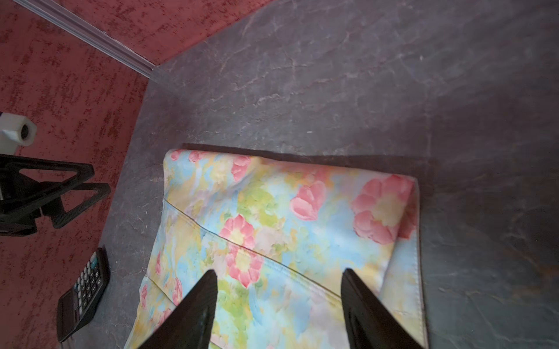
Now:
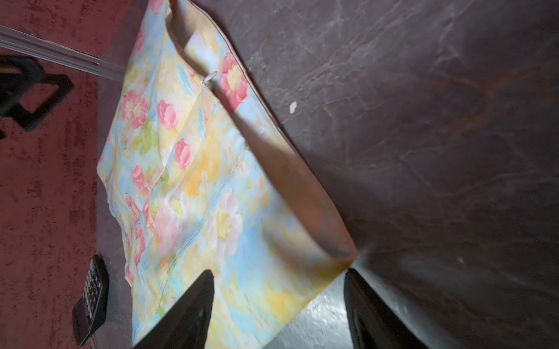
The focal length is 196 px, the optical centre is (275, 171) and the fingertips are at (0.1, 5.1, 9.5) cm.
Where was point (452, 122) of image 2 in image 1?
[515, 285]
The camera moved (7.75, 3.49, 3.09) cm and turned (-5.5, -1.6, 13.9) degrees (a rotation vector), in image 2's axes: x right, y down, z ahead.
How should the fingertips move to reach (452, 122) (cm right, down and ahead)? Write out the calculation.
Match in image 1: (515, 285)
Lens distortion: small
Corrected for the turn = (515, 285) rotated by (5.5, 1.6, -13.9) degrees = (538, 205)
Shift in x = 538 - 452 = 86 px
Pixels from centre = 538 - 275 = 263 px
Depth = (focal length * move right - pixels from centre * move ahead) / shift = (196 * 7.75 - 263 * 3.09) / 86 = (1519 - 812.67) / 86 = 706.33 / 86 = 8.2 cm
Right of the camera ≈ 7.5 cm
Down from the camera ≈ -1.9 cm
Offset = (right, down, depth) - fingertips = (7.5, -1.9, 8.2) - (0.1, 5.1, 9.5) = (7.4, -7.0, -1.3) cm
Would the fingertips close on that exact spot? no
